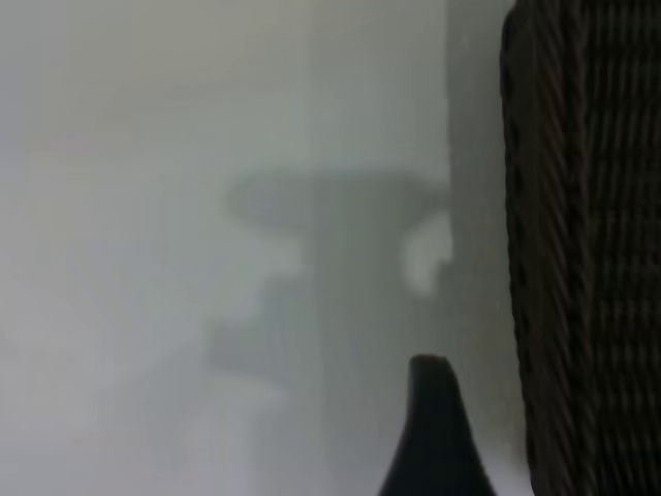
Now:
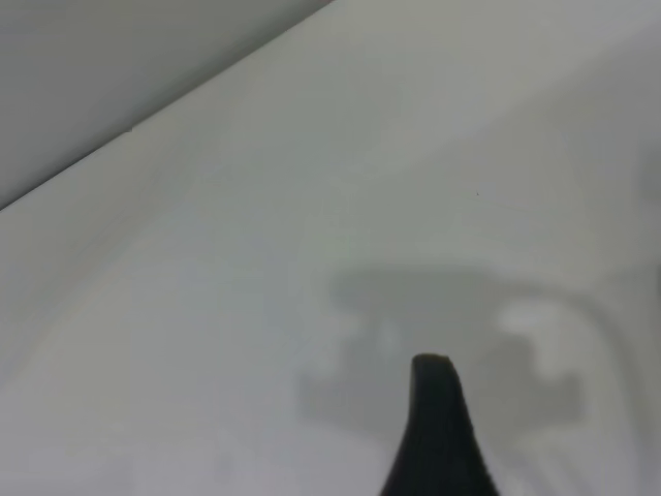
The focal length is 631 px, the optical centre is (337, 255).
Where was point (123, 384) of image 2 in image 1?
out of view
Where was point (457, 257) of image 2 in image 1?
[345, 105]
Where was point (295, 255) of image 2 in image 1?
[139, 57]
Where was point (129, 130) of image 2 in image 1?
out of view
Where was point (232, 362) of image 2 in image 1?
[30, 179]
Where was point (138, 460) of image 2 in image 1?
out of view
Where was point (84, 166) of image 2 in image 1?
out of view
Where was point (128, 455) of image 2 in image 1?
out of view
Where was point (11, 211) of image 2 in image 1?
out of view
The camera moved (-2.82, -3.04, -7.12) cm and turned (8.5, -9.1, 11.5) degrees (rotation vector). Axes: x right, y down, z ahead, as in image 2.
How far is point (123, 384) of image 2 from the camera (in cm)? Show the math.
Match in image 1: out of view, so can't triangulate
Depth: about 38.7 cm
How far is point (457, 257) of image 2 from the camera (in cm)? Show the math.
Match in image 1: (345, 105)
Lens distortion: small
With the camera's turn undone = (345, 105) rotated by (-8.5, 9.1, -11.5) degrees = (424, 191)
Shift in y = 191 - 257 = -66 px
Pixels from centre = 191 - 255 = -64 px
Depth = (focal length * move down - pixels from centre * move ahead) / shift = (631 * (-3.04) - (-64) * (-7.12)) / (-66) = (-1918.24 - 455.68) / (-66) = -2373.92 / (-66) = 36.0 cm
